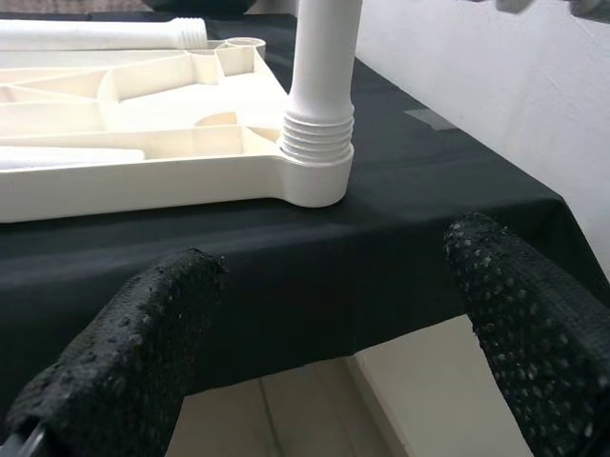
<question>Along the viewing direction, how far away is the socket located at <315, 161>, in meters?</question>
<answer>Estimated at 0.248 meters.</answer>
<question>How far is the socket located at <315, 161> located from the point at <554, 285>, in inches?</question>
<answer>Around 7.5 inches.</answer>
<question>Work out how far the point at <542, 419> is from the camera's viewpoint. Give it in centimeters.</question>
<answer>Around 6.5 centimeters.</answer>
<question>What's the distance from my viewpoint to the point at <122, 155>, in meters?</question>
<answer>Close to 0.245 meters.</answer>
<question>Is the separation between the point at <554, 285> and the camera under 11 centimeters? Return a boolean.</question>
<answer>True</answer>
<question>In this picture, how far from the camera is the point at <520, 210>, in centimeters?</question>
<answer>Its depth is about 29.3 centimeters.</answer>
